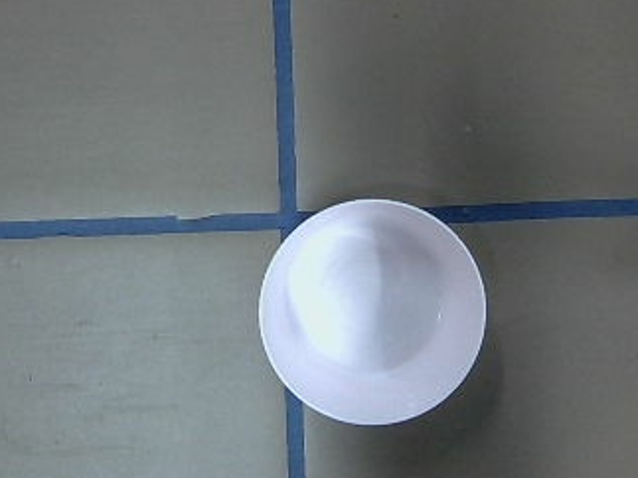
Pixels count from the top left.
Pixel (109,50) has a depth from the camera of 51.5 centimeters.
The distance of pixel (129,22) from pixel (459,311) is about 24.6 centimeters.
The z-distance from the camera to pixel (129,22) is 51.3 centimeters.
